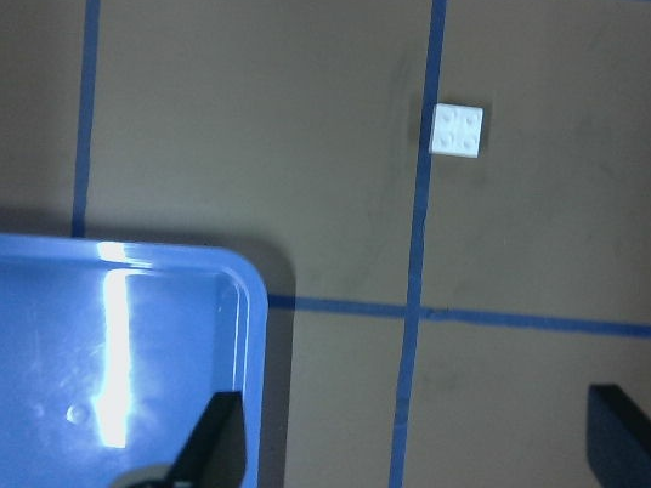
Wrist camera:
Is the gripper's aim off the blue tray at 253,306 by no more than 5 cm? (Y/N) N
Please tell me the depth of the blue tray at 253,306 as seen from the camera. 37.6 cm
